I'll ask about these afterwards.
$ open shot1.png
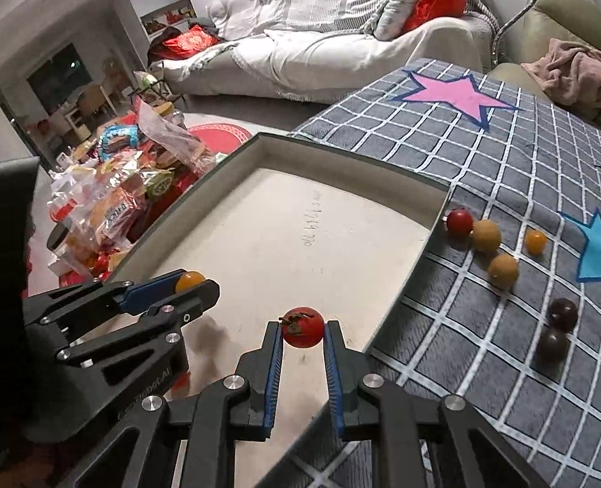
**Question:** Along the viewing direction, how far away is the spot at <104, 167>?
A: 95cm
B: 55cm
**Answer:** B: 55cm

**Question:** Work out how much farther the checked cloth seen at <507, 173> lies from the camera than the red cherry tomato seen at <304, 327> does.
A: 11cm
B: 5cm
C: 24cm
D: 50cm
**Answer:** A: 11cm

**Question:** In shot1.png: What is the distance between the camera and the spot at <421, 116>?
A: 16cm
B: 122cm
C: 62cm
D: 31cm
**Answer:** D: 31cm

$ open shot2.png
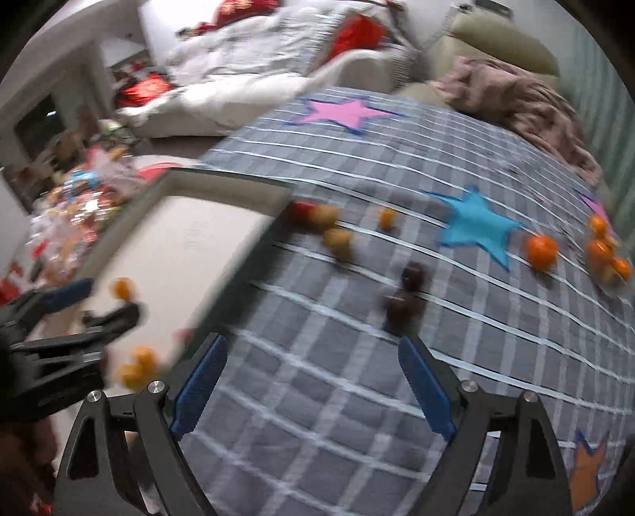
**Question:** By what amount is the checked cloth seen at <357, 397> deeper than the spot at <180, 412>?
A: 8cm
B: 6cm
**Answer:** A: 8cm

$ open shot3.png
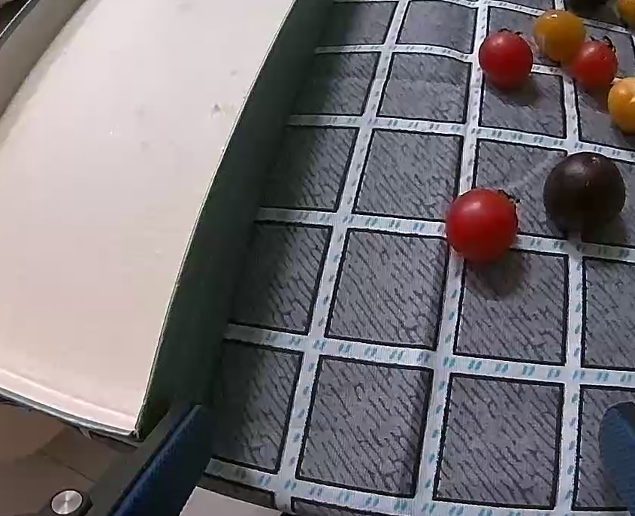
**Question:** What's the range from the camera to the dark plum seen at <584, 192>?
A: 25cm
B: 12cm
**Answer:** B: 12cm

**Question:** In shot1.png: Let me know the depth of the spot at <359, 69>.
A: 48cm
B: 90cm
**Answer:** B: 90cm

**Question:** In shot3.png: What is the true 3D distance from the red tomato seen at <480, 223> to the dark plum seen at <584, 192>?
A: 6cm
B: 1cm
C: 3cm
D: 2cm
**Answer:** C: 3cm

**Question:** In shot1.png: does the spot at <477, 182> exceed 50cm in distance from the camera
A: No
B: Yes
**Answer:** A: No

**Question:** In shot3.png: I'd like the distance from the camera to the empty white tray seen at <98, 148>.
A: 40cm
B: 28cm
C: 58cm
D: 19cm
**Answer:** D: 19cm

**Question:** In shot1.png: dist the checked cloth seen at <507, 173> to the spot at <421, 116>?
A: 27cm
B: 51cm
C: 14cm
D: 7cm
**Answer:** C: 14cm

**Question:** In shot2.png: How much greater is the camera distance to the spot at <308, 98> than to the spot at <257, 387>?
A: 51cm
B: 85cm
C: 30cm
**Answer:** C: 30cm

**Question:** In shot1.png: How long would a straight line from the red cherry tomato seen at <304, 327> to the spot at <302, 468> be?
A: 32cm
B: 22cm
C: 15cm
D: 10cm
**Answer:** D: 10cm

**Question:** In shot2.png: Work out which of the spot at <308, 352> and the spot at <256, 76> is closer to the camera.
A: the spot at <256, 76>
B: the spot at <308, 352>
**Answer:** B: the spot at <308, 352>

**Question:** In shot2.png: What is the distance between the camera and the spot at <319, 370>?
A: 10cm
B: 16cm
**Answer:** B: 16cm

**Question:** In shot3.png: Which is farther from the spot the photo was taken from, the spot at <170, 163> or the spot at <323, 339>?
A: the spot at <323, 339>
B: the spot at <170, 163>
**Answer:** B: the spot at <170, 163>

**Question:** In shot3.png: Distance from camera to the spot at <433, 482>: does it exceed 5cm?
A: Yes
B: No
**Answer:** A: Yes

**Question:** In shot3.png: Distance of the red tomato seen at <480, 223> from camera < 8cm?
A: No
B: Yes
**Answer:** A: No

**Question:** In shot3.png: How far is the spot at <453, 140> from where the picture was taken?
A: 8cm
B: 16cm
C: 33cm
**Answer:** B: 16cm

